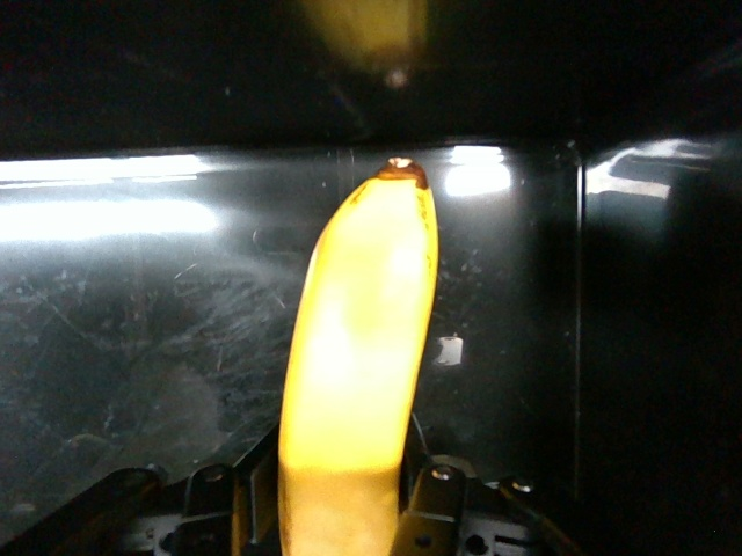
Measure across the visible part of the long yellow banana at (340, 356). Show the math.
Physical span ≈ 3.3 cm
Edges: (291, 348), (418, 369)
Apparent span = √((418 − 291)² + (369 − 348)²) = 129 px
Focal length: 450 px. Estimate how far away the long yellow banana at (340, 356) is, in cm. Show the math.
Depth = focal length × physical span / apparent span = 450 × 3.3 / 129 = 11.5 cm
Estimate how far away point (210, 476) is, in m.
0.115
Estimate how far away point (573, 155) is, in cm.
14.6
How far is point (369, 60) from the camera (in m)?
0.092
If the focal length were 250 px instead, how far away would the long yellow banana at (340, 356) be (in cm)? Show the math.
Depth = focal length × physical span / apparent span = 250 × 3.3 / 129 = 6.4 cm
